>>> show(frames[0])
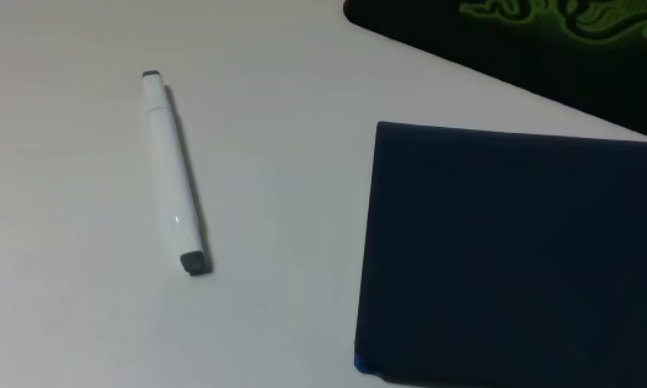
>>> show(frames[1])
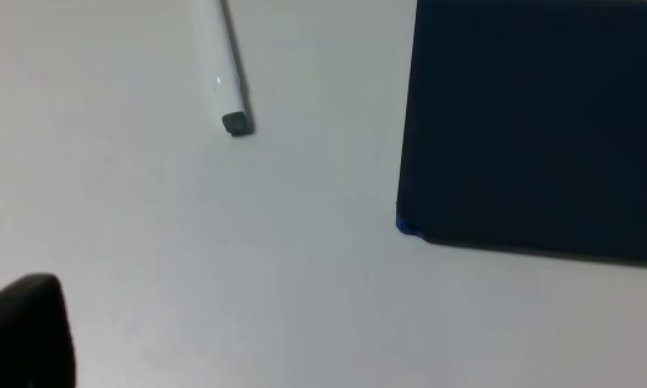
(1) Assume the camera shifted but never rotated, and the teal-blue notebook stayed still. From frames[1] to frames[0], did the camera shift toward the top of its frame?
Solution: yes
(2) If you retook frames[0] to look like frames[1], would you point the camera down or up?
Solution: down
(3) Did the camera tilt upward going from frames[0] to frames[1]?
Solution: no
